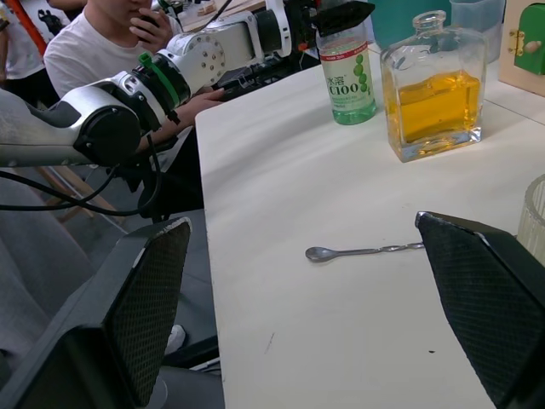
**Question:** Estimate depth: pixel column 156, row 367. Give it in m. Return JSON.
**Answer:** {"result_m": 0.074}

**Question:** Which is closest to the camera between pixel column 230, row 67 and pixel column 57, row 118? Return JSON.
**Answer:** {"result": "pixel column 57, row 118"}

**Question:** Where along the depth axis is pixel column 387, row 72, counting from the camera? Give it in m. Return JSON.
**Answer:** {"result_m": 0.343}

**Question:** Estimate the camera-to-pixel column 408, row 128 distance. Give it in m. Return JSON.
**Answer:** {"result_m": 0.358}

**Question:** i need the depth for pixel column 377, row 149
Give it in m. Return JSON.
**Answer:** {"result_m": 0.411}

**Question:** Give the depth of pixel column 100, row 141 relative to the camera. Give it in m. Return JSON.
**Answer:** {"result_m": 0.327}

